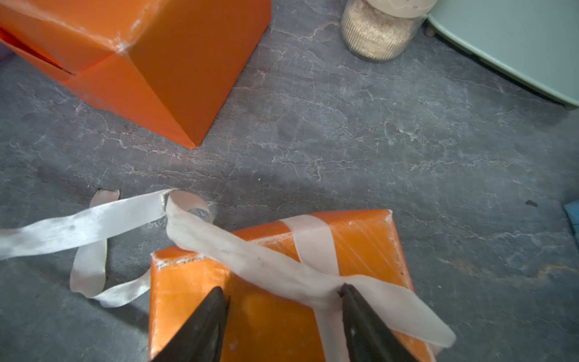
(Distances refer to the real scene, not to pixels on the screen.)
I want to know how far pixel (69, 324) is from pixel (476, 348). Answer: 0.325m
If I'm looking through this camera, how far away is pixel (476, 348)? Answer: 0.167m
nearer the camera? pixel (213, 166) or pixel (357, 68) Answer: pixel (213, 166)
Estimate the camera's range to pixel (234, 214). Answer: 0.184m
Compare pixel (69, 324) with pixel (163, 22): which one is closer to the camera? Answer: pixel (163, 22)
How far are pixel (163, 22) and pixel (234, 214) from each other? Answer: 0.133m
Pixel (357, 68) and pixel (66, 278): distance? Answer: 0.334m
